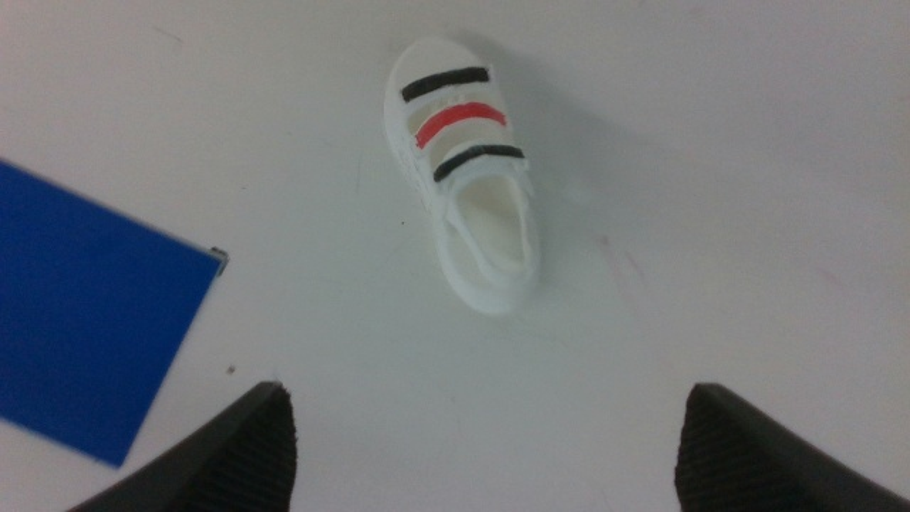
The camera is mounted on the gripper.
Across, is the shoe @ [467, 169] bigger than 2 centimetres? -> yep
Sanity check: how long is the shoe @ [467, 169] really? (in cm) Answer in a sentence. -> The physical length of the shoe @ [467, 169] comes to roughly 14.1 centimetres.
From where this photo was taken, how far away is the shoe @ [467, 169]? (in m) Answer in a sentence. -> The range from the camera to the shoe @ [467, 169] is 0.280 metres.
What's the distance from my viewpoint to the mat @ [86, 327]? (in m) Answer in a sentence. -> Measured from the camera, the mat @ [86, 327] is 0.296 metres away.
